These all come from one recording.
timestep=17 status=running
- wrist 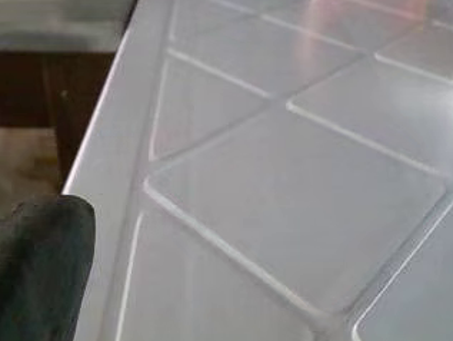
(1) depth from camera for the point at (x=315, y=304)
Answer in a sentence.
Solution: The point at (x=315, y=304) appears at a camera distance of 18.3 cm.
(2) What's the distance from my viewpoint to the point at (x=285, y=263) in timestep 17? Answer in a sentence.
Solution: The estimated depth of the point at (x=285, y=263) in timestep 17 from the camera is 20.1 cm.
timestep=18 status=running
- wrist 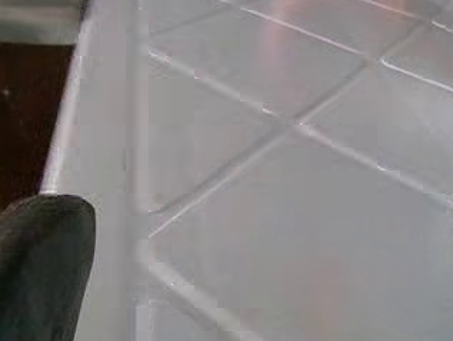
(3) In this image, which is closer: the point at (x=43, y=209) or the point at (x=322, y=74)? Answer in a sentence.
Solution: In the comparison between the point at (x=43, y=209) and the point at (x=322, y=74), the closer to the camera is the point at (x=43, y=209).
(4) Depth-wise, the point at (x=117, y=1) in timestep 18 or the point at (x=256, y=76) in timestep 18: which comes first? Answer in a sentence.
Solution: Depth-wise, of the point at (x=117, y=1) in timestep 18 and the point at (x=256, y=76) in timestep 18, the nearer is the point at (x=256, y=76) in timestep 18.
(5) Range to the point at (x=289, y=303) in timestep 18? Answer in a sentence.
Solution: The point at (x=289, y=303) in timestep 18 has a depth from the camera of 16.6 cm.
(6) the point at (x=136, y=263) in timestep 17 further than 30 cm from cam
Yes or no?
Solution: no
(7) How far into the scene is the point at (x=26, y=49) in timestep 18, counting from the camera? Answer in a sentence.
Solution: The point at (x=26, y=49) in timestep 18 is at a depth of 35.3 cm.
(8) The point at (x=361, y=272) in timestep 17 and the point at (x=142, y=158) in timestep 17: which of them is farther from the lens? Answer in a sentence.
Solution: As for the point at (x=361, y=272) in timestep 17 and the point at (x=142, y=158) in timestep 17, the farther away is the point at (x=142, y=158) in timestep 17.
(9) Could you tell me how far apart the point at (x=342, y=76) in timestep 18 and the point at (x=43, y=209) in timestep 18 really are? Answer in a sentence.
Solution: Between the point at (x=342, y=76) in timestep 18 and the point at (x=43, y=209) in timestep 18, the distance is 25.0 cm.
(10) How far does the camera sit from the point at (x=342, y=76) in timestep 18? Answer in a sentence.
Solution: From the lens, the point at (x=342, y=76) in timestep 18 is about 31.3 cm away.
